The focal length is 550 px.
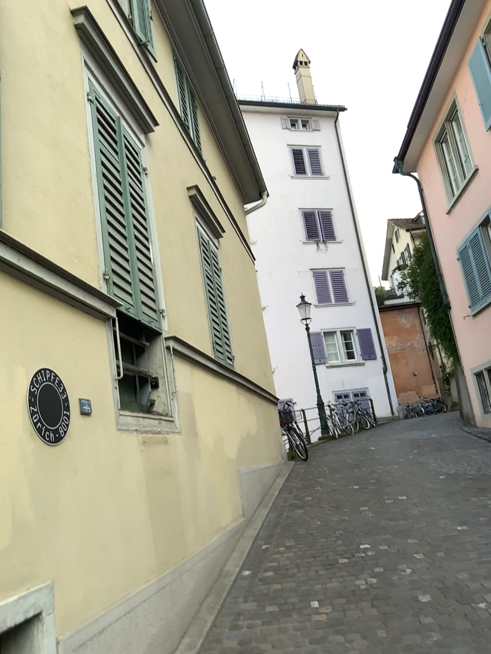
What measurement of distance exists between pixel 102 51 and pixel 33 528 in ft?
11.2

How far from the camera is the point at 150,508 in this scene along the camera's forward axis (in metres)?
3.33

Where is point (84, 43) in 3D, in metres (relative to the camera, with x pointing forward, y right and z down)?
(3.72, -1.10, -1.92)

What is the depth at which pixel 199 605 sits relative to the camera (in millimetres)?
3715

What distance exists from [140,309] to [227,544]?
2.26 meters

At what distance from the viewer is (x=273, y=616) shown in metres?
3.59

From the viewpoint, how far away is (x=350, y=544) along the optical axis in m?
4.80

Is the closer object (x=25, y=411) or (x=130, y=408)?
(x=25, y=411)

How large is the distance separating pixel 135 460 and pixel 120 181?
6.62 feet

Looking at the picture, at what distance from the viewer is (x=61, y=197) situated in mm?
2998

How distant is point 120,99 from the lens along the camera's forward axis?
4320 mm

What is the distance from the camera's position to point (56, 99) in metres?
3.15

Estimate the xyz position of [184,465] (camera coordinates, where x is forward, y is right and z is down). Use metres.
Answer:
(4.16, -0.47, 1.06)

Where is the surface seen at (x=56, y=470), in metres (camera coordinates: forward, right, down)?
(2.40, -0.83, 0.63)

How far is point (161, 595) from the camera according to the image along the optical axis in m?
3.12

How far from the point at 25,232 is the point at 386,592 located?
3.22 metres

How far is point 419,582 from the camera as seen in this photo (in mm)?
3830

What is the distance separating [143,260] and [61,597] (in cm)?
259

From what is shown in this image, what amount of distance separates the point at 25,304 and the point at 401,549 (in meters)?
3.63
